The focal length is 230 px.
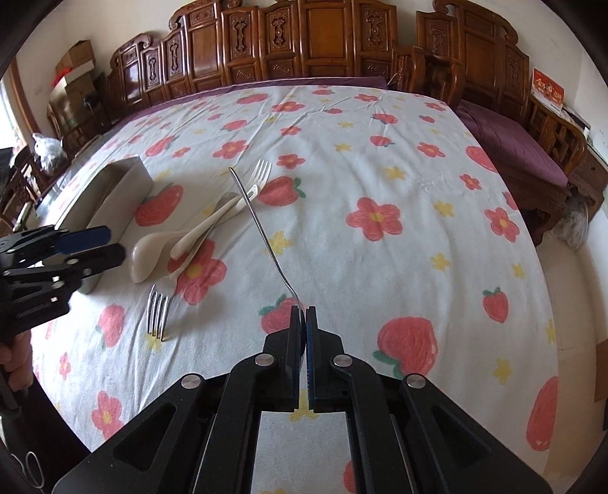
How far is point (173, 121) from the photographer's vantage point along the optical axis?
0.47m

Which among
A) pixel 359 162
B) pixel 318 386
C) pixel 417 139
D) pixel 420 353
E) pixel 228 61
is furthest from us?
pixel 228 61

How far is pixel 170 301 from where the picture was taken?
18.7 centimetres

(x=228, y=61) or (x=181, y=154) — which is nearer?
(x=181, y=154)

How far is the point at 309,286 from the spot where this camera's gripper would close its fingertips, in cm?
5.8

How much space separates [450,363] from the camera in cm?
13.8

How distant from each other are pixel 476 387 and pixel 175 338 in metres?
0.25

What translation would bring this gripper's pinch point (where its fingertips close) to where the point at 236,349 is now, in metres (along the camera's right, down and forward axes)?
(-0.051, 0.033, 0.032)

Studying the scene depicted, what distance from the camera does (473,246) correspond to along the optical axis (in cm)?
19.2

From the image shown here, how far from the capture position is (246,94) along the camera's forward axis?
503mm

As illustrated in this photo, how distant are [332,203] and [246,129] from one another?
0.25m

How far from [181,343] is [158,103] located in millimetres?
1740

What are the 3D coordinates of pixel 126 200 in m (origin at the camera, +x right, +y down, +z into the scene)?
(-0.239, -0.076, 0.245)

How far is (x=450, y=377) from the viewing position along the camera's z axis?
0.13 m

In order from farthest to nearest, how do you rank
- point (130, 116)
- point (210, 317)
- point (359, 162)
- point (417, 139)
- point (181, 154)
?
point (130, 116)
point (181, 154)
point (417, 139)
point (359, 162)
point (210, 317)

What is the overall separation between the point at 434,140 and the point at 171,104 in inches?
55.18

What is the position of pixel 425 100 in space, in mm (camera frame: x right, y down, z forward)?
(308, -392, 432)

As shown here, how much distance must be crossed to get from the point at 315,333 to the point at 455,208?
22.6 centimetres

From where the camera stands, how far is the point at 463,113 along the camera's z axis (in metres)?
0.57

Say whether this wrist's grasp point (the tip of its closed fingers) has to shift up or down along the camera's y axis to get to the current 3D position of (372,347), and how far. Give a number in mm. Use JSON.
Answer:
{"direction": "down", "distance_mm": 29}

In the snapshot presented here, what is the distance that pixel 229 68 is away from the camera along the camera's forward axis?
3.123 feet

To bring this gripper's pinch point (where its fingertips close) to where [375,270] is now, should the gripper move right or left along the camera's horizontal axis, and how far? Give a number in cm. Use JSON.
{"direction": "right", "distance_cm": 5.9}

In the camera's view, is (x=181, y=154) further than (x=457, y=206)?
Yes

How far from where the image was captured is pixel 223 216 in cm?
23.9

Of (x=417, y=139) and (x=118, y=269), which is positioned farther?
(x=417, y=139)

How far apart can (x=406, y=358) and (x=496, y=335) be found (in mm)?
92

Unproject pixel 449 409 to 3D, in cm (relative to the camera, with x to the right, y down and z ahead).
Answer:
(4.5, 4.7, 5.0)
